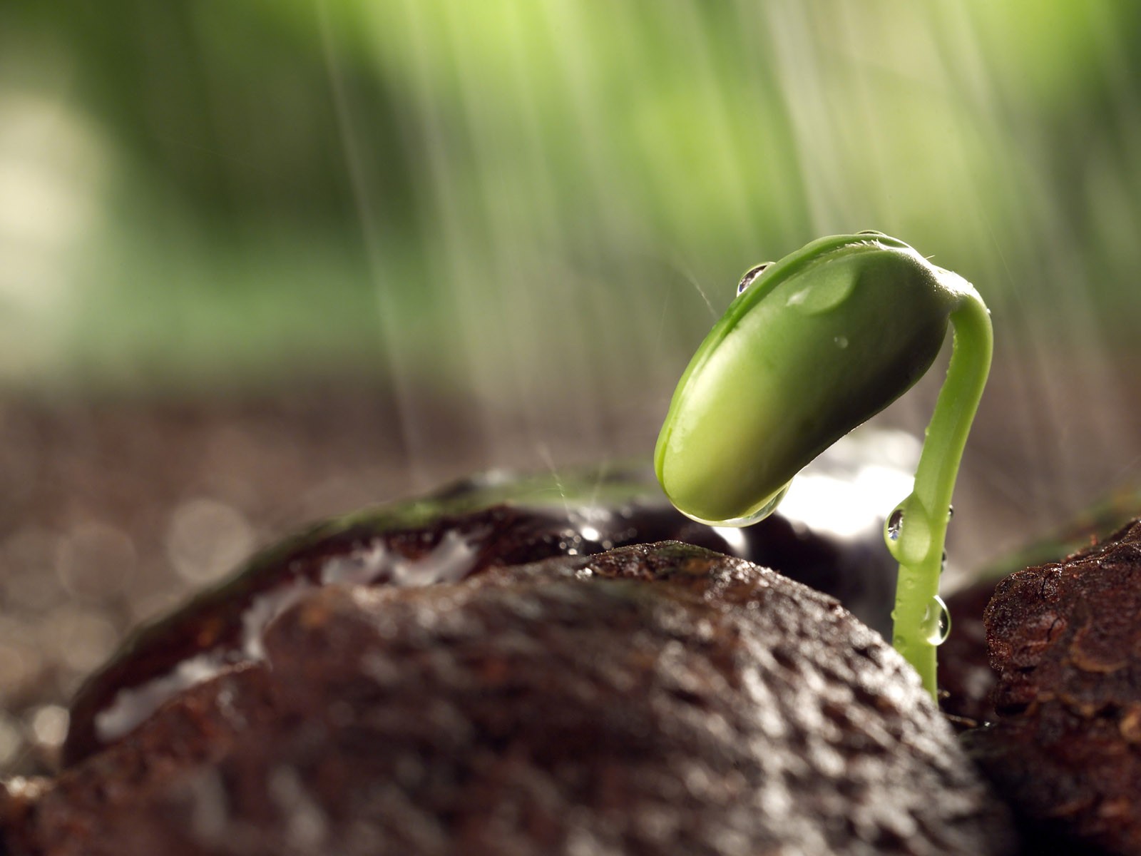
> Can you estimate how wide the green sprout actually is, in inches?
0.7 in
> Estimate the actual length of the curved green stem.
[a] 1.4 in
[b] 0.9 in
b
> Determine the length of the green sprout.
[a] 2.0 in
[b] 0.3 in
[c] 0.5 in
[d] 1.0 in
d
